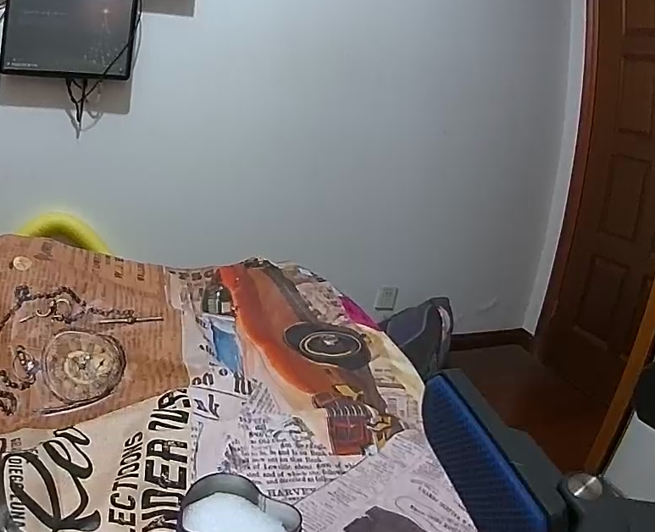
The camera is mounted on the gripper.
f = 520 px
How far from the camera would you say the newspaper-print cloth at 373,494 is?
48cm

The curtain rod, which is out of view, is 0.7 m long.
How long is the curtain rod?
0.7 m

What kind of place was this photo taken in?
Indoors, in what looks like a bedroom.

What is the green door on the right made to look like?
The door is brown, with a wood look.

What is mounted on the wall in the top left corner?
A dark flat screen, like a TV.

